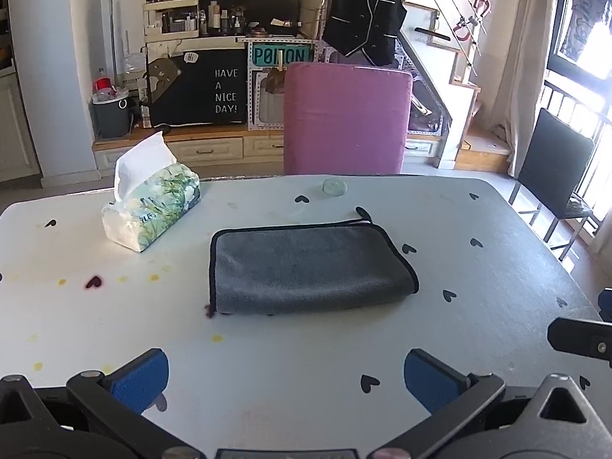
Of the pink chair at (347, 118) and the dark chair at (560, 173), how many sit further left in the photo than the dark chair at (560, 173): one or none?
one
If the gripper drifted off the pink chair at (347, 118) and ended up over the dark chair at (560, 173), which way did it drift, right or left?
right
